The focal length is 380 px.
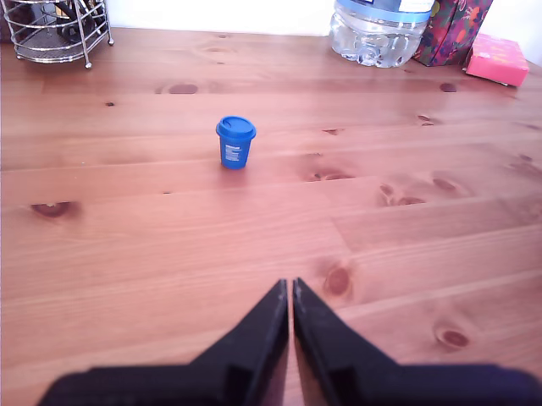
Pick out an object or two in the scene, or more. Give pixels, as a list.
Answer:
- pink pack (496,58)

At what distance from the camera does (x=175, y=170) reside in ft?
1.033

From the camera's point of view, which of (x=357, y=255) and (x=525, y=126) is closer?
(x=357, y=255)

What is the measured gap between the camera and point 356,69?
490 millimetres

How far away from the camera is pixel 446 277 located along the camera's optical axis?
273mm

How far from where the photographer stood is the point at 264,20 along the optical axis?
1.840 ft

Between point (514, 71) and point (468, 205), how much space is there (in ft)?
1.028

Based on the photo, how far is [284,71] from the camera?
45.9 cm

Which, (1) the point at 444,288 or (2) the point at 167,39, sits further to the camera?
(2) the point at 167,39

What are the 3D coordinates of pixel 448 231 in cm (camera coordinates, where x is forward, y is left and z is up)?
(30.6, -13.9, -2.0)

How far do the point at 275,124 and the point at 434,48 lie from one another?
1.069 ft

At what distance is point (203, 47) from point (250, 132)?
23.4 centimetres

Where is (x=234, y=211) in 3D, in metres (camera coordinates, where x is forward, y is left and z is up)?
(0.292, 0.030, -0.004)

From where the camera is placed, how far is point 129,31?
0.480m

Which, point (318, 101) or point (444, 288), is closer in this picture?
point (444, 288)

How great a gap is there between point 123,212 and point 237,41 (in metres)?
0.321

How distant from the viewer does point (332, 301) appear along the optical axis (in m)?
0.247

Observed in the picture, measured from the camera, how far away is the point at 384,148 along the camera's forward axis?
0.375m
